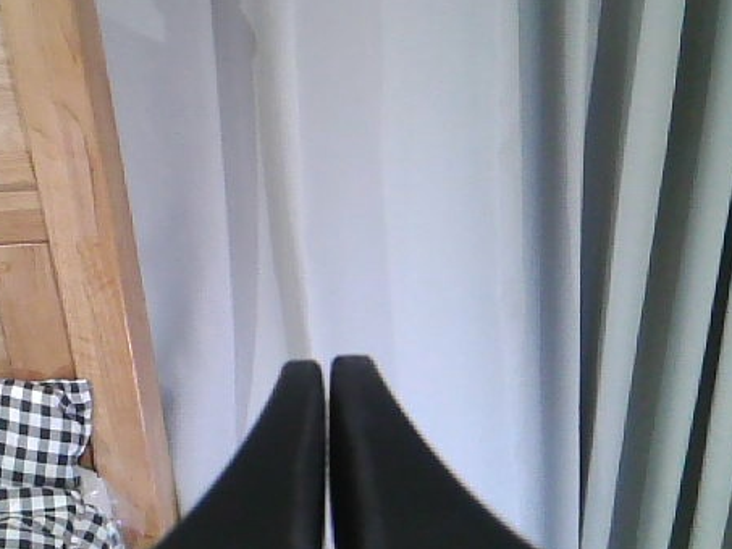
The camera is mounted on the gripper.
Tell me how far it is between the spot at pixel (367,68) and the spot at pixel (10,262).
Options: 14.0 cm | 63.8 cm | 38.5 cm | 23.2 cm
38.5 cm
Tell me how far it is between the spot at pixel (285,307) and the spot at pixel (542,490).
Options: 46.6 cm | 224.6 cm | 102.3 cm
46.6 cm
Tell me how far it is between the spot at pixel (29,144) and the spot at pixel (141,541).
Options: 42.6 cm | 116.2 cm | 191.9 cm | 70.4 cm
42.6 cm
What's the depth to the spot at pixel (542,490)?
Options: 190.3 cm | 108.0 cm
108.0 cm
